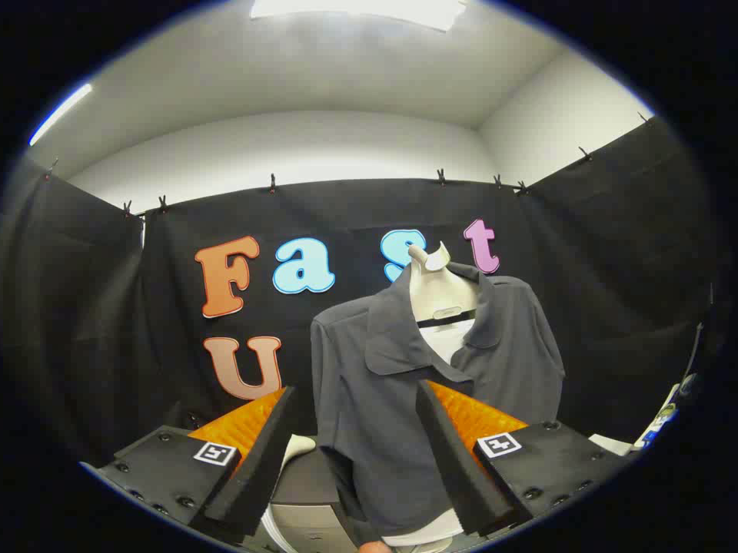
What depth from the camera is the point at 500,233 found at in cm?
120.2

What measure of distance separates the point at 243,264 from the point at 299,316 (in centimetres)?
34.1

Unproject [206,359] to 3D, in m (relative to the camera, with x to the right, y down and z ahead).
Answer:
(-0.687, 0.399, 0.853)

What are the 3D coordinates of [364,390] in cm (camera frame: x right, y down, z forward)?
(-0.4, 18.3, 32.0)

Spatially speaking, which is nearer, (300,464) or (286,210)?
(300,464)

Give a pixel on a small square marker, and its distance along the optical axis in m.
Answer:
(498, 443), 0.062 m

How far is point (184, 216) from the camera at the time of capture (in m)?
0.949

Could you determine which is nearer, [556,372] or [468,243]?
[556,372]

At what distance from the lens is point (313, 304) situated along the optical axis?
3.143 feet

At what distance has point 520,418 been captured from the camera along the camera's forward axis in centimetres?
32.1

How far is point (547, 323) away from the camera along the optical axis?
38.4 centimetres

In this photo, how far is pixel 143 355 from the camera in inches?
28.16

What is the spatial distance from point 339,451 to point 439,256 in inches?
14.94

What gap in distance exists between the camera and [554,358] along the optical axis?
1.164ft

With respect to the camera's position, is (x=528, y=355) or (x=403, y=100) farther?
(x=403, y=100)

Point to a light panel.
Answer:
(355,8)

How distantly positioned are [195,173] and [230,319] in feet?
3.737

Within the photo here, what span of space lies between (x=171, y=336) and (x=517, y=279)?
1.271 meters

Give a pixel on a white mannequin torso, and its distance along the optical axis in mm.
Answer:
[439,296], 395 mm

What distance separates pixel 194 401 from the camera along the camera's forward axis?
31.68 inches
